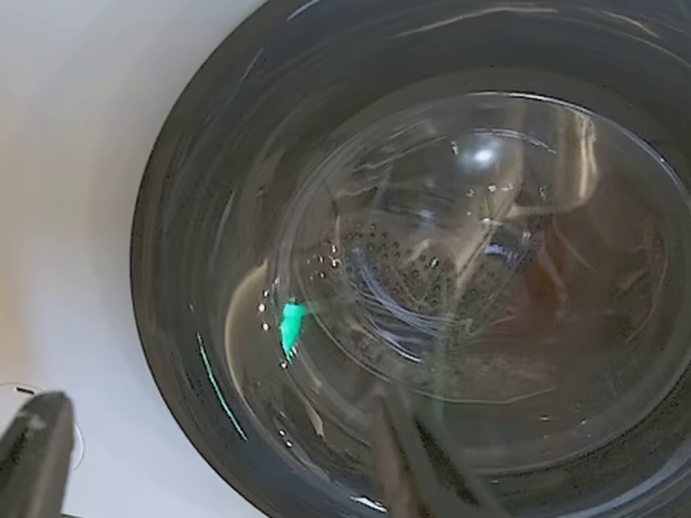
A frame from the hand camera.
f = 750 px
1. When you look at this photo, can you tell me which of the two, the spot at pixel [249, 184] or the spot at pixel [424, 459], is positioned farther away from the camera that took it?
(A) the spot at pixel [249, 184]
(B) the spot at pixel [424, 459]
(A) the spot at pixel [249, 184]
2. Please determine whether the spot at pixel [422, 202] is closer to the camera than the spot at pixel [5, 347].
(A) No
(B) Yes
(B) Yes
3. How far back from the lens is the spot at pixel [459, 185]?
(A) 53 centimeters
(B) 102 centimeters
(A) 53 centimeters
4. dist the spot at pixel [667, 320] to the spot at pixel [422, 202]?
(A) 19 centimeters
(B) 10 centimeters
(A) 19 centimeters
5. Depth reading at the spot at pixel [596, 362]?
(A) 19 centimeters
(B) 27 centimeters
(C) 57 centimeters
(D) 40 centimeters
(C) 57 centimeters
